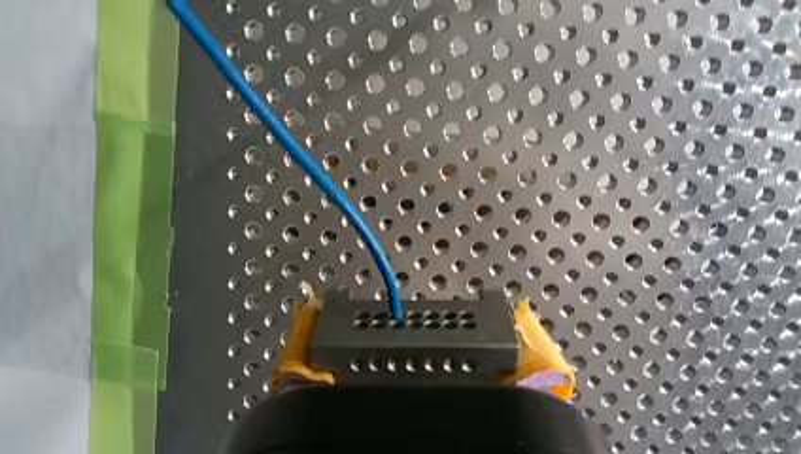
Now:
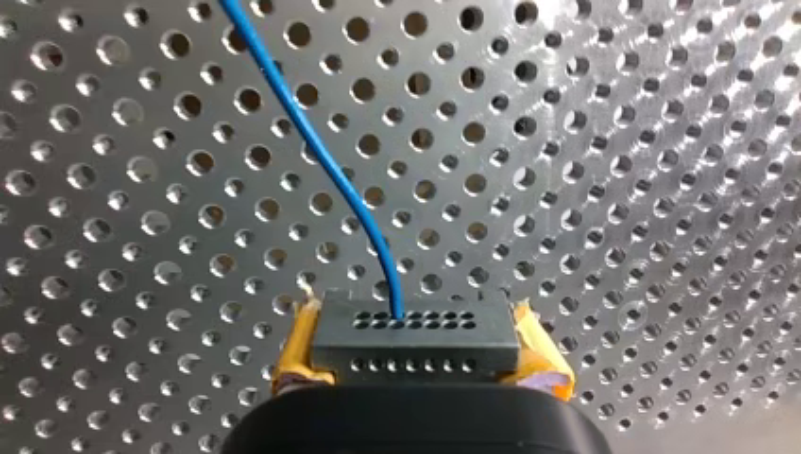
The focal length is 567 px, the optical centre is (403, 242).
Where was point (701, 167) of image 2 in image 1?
out of view
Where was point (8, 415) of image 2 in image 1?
out of view
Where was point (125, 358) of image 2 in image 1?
out of view
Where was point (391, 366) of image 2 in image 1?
moved
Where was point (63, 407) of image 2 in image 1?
out of view
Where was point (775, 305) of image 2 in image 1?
out of view
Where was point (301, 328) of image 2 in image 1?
on the gripper
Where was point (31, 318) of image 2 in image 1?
out of view
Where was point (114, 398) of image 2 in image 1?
out of view
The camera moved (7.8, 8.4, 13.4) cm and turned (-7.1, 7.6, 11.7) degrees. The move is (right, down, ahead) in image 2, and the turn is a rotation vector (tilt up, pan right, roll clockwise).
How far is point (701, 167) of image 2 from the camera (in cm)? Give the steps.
In image 1: out of view, so can't triangulate
Depth by eye ≈ 23.6 cm
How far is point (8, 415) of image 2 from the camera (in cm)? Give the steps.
In image 1: out of view, so can't triangulate
Depth by eye ≈ 22.8 cm
